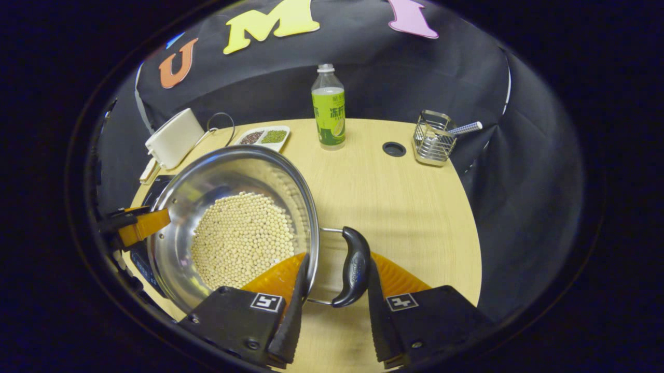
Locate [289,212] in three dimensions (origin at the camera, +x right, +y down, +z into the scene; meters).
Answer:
(-0.053, 0.030, 0.195)

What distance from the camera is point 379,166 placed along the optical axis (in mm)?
328

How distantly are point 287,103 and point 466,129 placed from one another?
0.554 m

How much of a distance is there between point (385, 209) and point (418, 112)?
1.608ft

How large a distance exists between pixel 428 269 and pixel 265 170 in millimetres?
277

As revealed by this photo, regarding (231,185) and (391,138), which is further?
(391,138)

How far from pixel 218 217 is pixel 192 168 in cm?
9.6

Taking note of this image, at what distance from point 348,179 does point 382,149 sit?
0.127 m

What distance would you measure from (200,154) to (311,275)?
0.559m

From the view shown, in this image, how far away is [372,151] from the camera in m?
0.360

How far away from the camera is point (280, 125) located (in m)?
0.461

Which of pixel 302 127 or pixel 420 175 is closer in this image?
pixel 420 175

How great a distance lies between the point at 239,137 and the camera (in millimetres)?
443

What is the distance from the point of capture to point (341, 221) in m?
0.259

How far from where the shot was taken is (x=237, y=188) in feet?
0.716

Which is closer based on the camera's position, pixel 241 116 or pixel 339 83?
pixel 339 83

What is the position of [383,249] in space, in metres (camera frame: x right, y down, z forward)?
(0.074, 0.098, 0.222)

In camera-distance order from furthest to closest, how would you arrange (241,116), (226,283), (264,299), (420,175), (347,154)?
(241,116), (347,154), (420,175), (226,283), (264,299)

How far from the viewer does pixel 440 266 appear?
19.0cm

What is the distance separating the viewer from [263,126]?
46.4cm

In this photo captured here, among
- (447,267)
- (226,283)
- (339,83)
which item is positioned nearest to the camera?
(226,283)

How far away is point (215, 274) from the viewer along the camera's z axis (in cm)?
15.6

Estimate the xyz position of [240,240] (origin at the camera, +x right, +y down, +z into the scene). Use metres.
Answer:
(-0.120, 0.073, 0.184)
